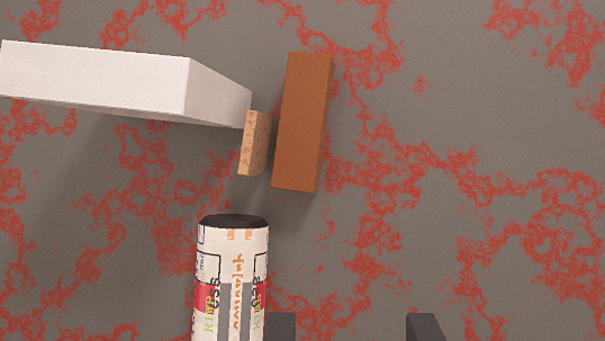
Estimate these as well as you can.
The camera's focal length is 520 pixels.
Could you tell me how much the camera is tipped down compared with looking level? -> Roughly 82°.
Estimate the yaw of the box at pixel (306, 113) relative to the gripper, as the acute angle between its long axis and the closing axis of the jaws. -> Roughly 83°.
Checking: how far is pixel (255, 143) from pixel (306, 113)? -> Roughly 4.4 centimeters.
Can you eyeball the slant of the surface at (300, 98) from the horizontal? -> Roughly 0°.
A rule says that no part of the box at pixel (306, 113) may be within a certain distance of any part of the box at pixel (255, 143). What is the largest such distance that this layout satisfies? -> Roughly 1.2 centimeters.
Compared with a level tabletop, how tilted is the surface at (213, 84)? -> Roughly 90°.
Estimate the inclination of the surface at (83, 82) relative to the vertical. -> Roughly 90°.
